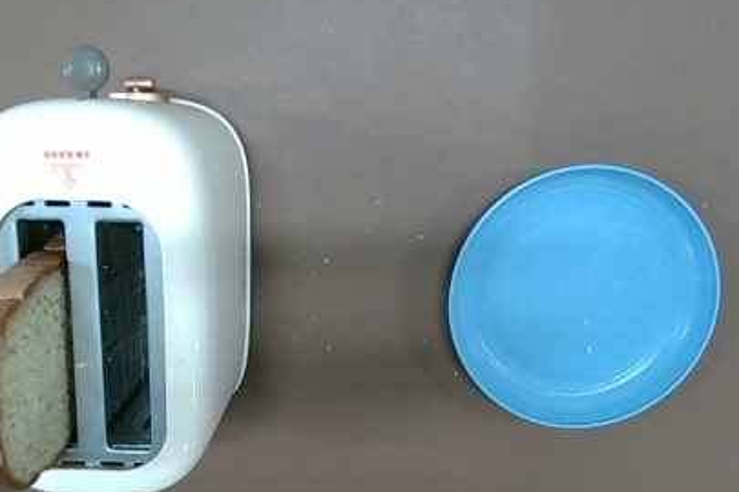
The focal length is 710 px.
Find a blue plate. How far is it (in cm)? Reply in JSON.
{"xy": [586, 297], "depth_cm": 53.2}
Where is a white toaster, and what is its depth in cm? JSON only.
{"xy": [199, 212], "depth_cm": 37.3}
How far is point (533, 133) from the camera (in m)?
0.512
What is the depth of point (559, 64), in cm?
50.1
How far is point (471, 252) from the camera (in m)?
0.515
